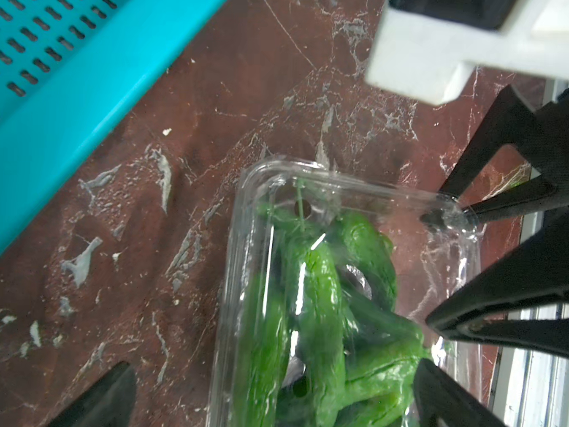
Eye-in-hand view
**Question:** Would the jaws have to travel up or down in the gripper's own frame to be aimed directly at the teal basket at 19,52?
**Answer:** up

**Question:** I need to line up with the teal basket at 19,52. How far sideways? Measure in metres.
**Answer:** 0.142 metres to the left

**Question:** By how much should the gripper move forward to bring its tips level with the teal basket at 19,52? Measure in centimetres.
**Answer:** 11.6 centimetres

